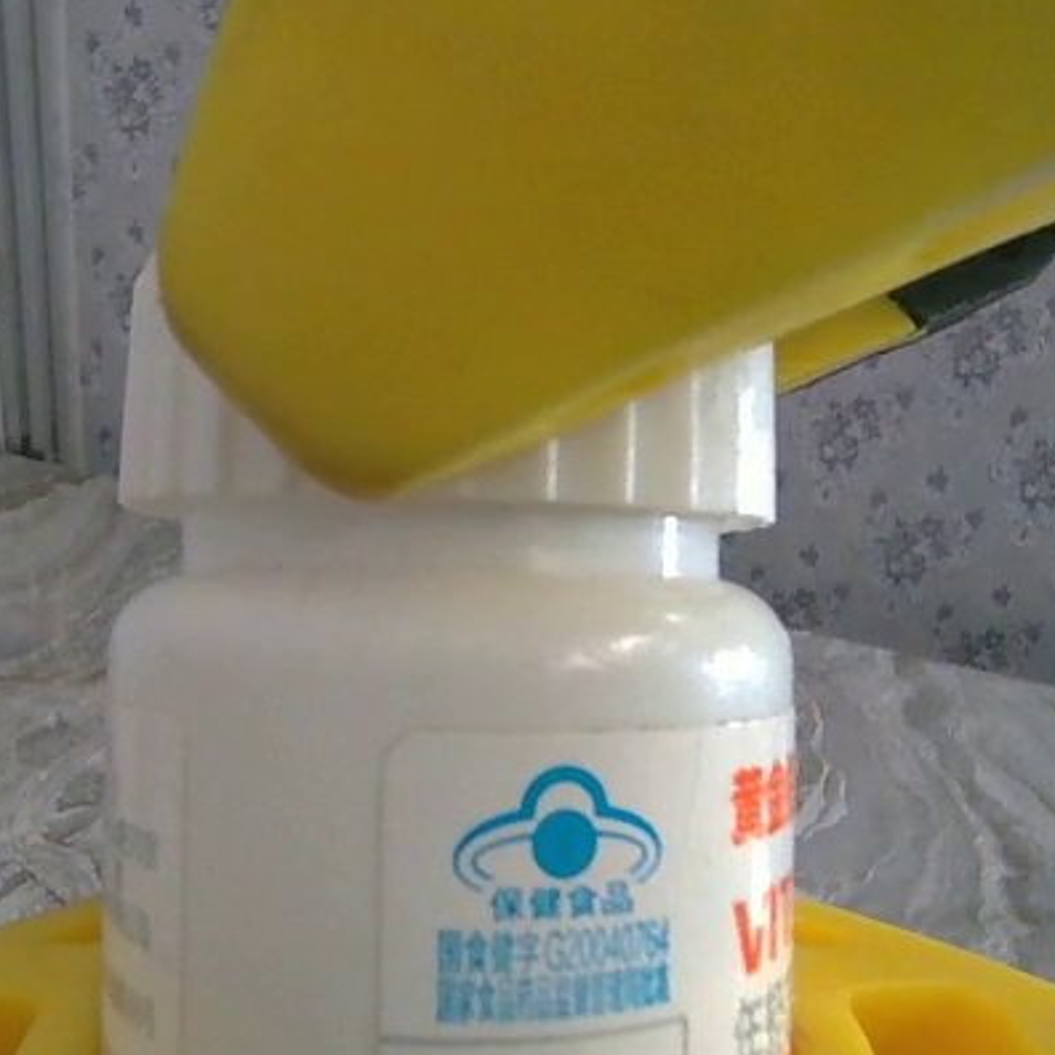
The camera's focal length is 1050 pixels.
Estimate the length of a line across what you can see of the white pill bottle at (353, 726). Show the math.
Real size ≈ 4.2 cm
Opposite edges: (107, 724), (791, 731)
Size in the image = sqrt((791 - 107)^2 + (731 - 724)^2) = 684 px
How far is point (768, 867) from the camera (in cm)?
6.2
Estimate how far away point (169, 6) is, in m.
0.616
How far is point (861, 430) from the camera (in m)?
0.620
